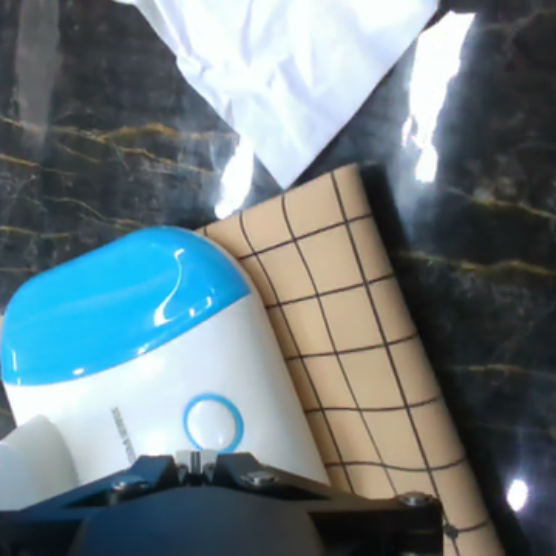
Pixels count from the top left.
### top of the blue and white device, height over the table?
37 millimetres

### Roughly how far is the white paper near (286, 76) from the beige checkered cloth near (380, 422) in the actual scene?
137 millimetres

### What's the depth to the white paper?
271 millimetres

